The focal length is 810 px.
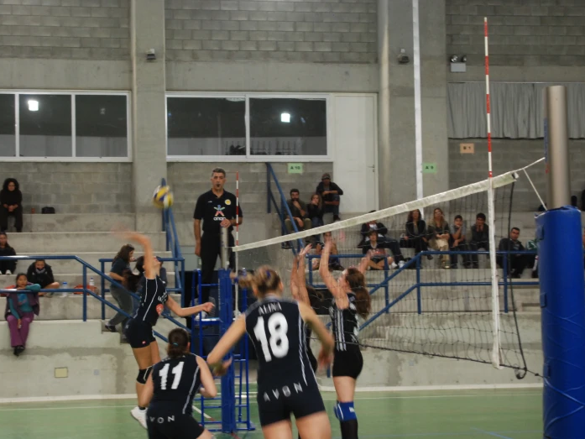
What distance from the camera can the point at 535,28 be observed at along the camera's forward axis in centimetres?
2042

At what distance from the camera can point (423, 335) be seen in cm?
1402

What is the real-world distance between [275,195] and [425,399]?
7.98 m

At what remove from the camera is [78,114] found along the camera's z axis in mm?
19214

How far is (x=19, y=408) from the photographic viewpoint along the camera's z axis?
12232 mm

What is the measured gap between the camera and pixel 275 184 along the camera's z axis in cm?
1918

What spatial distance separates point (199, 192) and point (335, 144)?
3.50m

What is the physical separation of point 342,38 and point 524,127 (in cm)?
504

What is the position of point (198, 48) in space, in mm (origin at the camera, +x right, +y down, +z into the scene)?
(-2235, -4070, 19337)

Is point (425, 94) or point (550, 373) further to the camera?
point (425, 94)

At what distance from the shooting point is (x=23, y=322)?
12980 mm

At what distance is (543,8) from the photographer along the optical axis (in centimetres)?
2046

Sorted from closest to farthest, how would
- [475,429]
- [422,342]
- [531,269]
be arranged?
1. [475,429]
2. [422,342]
3. [531,269]

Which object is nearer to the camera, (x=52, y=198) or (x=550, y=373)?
(x=550, y=373)

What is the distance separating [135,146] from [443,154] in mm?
7210

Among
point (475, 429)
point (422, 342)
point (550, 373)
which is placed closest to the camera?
point (550, 373)

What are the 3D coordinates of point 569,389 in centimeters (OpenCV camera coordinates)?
(172, 106, 506)

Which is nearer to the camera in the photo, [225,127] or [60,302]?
[60,302]

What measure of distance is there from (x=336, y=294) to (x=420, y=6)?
13.4 m

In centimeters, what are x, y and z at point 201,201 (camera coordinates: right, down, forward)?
(-132, -27, 1175)

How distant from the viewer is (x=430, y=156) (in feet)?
63.1

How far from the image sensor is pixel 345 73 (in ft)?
64.7

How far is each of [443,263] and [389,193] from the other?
4171 millimetres
